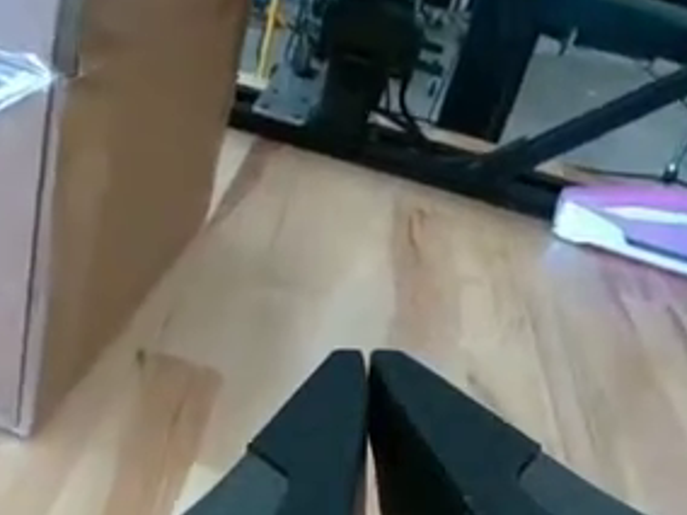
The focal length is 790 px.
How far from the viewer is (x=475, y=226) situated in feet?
2.272

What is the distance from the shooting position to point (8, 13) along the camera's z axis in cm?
25.8

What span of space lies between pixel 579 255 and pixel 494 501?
2.182 ft

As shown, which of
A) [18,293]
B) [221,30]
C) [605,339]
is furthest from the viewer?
[605,339]

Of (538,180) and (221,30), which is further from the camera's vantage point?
(538,180)

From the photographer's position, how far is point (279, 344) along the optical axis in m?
0.452

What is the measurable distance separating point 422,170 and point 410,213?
0.089m

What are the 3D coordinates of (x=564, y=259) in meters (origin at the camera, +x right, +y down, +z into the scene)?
(0.188, 0.002, 0.682)

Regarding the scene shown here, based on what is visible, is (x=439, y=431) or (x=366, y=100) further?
(x=366, y=100)

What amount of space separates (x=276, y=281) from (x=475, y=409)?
0.430 m

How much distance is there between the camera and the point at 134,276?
1.368ft

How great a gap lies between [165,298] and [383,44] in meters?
0.339

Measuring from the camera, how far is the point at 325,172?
27.74 inches

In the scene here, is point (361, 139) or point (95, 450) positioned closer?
point (95, 450)

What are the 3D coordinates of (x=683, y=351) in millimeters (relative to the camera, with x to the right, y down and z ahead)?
(249, 69, 591)

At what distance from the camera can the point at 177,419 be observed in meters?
0.372

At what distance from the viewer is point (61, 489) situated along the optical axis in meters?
0.316

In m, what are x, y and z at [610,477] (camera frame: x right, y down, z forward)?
(0.143, 0.119, 0.432)

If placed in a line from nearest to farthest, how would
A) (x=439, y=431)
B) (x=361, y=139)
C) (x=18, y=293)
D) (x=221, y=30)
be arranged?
(x=439, y=431) → (x=18, y=293) → (x=221, y=30) → (x=361, y=139)

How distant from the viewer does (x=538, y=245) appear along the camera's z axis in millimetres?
692

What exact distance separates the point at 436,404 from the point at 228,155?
1.999 ft

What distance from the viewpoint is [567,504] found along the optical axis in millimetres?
66
